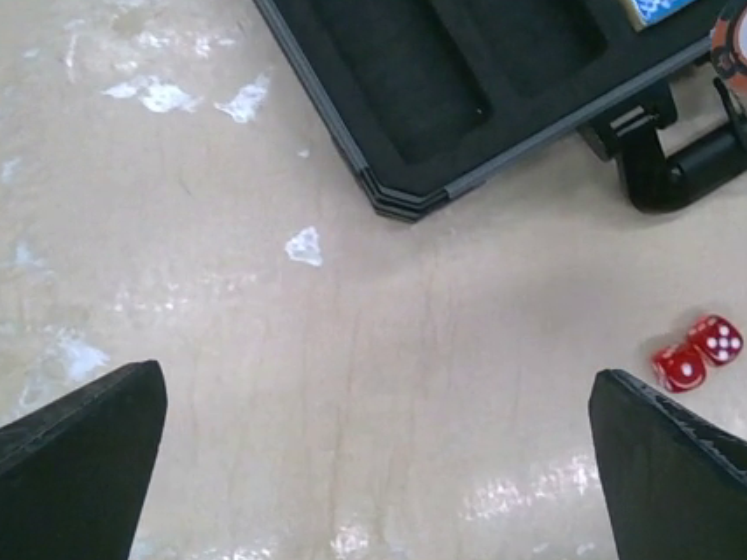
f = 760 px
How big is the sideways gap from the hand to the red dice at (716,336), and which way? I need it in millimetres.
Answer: About 141 mm right.
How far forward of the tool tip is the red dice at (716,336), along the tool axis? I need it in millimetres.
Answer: Close to 116 mm.
